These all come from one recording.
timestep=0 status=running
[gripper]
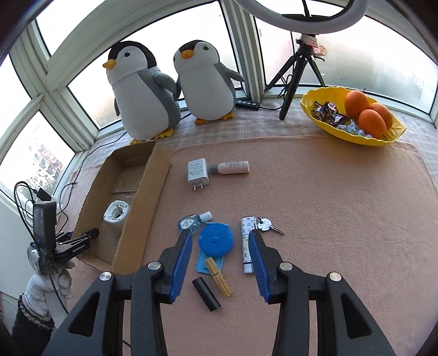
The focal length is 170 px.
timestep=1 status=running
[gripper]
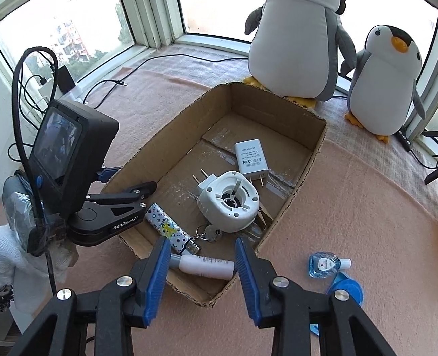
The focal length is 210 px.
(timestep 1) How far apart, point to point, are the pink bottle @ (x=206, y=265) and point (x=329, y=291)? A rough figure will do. From the pink bottle @ (x=206, y=265) to point (x=329, y=291) it is 6 inches.
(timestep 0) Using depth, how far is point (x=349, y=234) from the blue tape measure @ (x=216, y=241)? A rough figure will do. The straight-line distance between point (x=349, y=234) and the blue tape measure @ (x=216, y=241) is 8 inches.
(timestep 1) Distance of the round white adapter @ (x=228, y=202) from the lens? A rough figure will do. Looking through the camera, the round white adapter @ (x=228, y=202) is about 8 inches away.
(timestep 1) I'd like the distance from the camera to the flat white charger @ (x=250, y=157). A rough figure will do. In camera coordinates, the flat white charger @ (x=250, y=157) has a depth of 10 inches.
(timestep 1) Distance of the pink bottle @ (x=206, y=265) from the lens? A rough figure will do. The scene depth at the pink bottle @ (x=206, y=265) is 8 inches.
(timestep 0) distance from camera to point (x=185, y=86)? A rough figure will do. The depth of point (x=185, y=86) is 13 inches.
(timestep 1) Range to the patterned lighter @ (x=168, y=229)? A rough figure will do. From the lens, the patterned lighter @ (x=168, y=229) is about 9 inches away.
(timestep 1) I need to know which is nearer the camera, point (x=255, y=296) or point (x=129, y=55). Of point (x=255, y=296) and point (x=129, y=55), the one in front from the camera's view is point (x=255, y=296).
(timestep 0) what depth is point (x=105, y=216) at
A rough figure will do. The estimated depth of point (x=105, y=216) from the camera is 10 inches.
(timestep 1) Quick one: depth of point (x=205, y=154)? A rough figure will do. The estimated depth of point (x=205, y=154) from the camera is 12 inches.
